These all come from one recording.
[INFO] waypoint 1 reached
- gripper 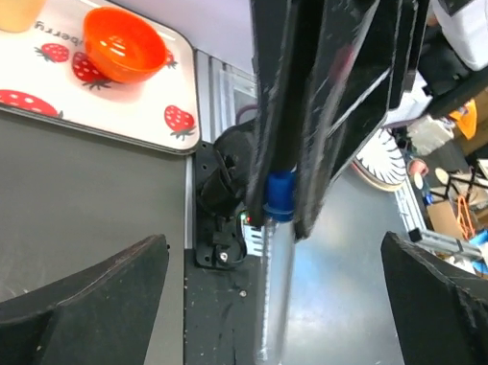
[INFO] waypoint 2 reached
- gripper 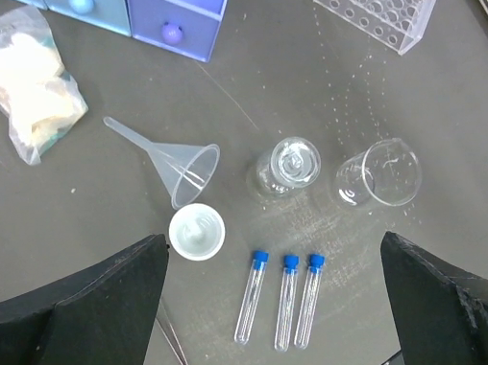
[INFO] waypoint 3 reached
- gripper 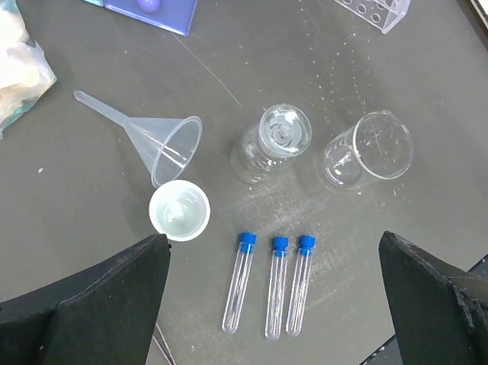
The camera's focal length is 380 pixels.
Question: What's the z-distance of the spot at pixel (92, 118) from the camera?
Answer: 31.9 centimetres

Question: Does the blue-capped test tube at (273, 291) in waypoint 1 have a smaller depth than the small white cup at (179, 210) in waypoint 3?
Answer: yep

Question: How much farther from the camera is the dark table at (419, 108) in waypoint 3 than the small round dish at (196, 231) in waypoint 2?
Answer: 9.2 centimetres

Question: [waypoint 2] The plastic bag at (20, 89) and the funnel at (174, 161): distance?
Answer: 12.7 centimetres

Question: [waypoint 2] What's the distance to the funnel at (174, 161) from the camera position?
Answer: 30.3 centimetres

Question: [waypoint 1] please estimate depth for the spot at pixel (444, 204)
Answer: 247.6 centimetres

